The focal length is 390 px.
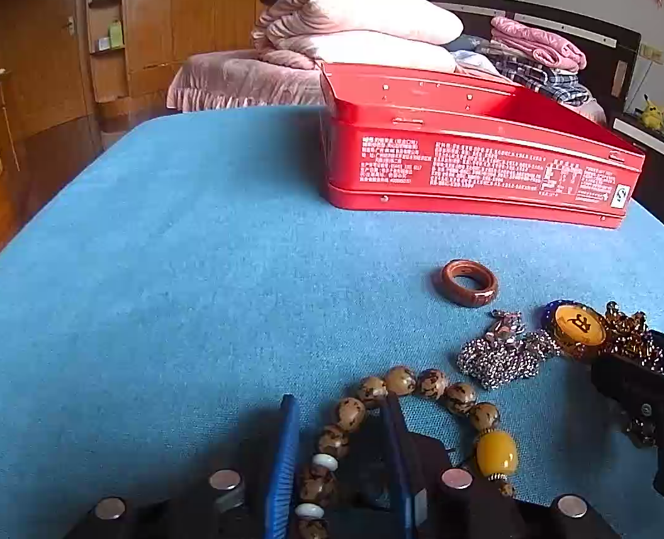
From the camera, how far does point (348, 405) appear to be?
0.119 m

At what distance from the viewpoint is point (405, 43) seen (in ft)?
3.869

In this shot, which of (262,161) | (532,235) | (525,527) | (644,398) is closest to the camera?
(525,527)

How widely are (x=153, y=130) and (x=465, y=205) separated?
360mm

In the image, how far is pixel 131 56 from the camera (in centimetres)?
255.3

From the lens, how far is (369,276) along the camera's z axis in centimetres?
18.7

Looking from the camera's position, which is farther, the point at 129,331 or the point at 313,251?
the point at 313,251

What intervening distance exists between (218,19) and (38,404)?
11.800 feet

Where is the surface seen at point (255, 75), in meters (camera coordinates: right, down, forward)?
(-0.275, -0.708, 1.263)

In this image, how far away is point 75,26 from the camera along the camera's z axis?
7.915 ft

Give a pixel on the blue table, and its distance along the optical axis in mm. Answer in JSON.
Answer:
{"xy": [150, 288], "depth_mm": 175}

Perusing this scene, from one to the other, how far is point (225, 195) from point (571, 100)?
1.871 m

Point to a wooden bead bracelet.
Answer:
(401, 380)

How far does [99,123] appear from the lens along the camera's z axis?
2.795 metres

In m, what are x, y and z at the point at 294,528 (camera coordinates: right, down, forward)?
(-0.011, 0.070, 0.088)

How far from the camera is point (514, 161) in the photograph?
8.79 inches

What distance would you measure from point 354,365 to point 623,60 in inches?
105.95

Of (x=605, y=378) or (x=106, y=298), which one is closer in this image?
(x=605, y=378)

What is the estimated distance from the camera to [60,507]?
0.276 ft
